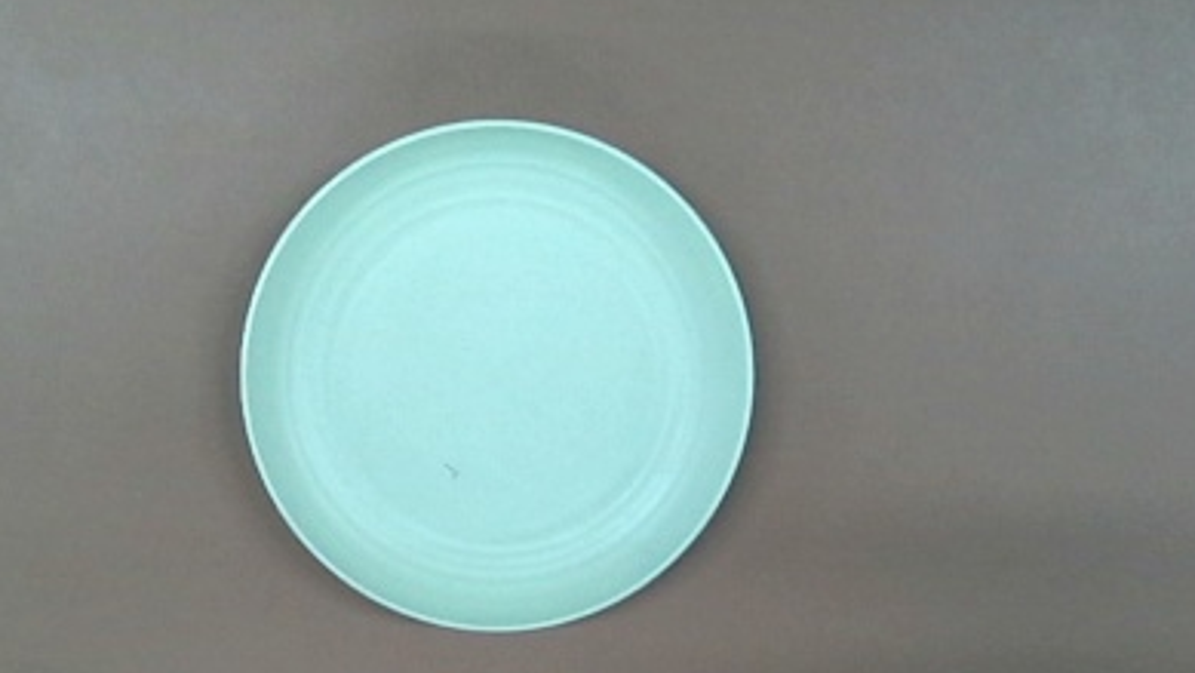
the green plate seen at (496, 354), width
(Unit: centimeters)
22.7

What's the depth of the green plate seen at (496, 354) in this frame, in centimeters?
54.3

